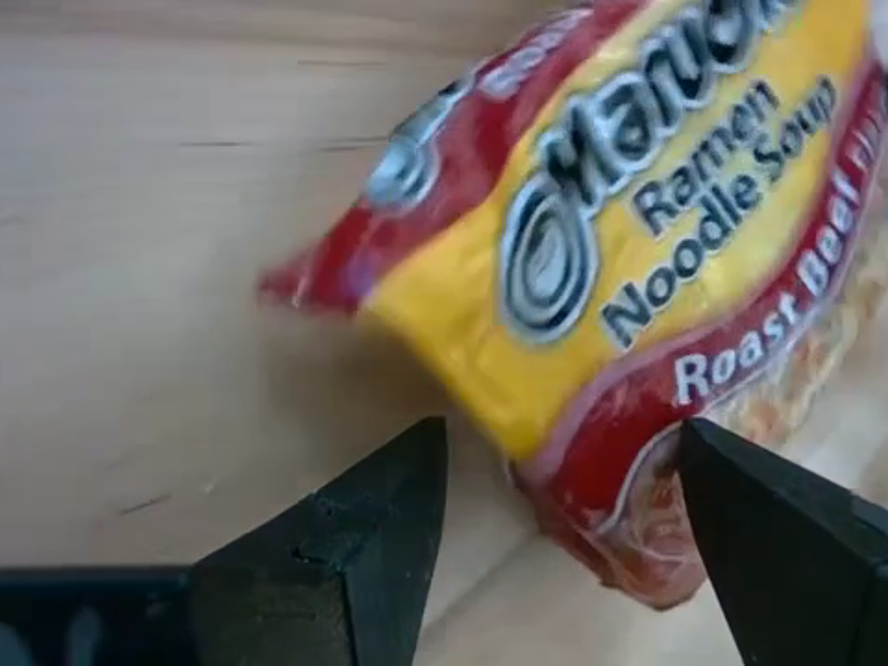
What 3D move, in the hand's own frame, puts the fingertips on the packet at x=653, y=261? No need to be exact.

Right by 1 cm, up by 3 cm, back by 0 cm

